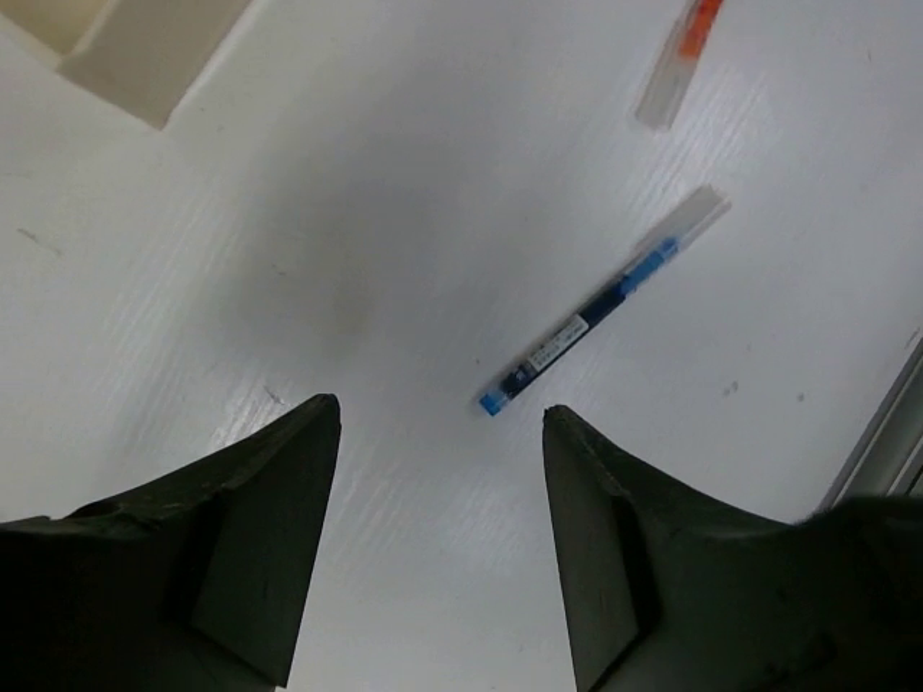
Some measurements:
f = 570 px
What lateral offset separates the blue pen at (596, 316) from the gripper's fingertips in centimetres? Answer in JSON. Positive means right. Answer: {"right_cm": 6.4}
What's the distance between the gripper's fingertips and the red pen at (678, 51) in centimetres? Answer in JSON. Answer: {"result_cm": 19.7}
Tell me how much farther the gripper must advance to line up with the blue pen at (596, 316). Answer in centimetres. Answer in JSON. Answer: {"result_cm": 8.7}
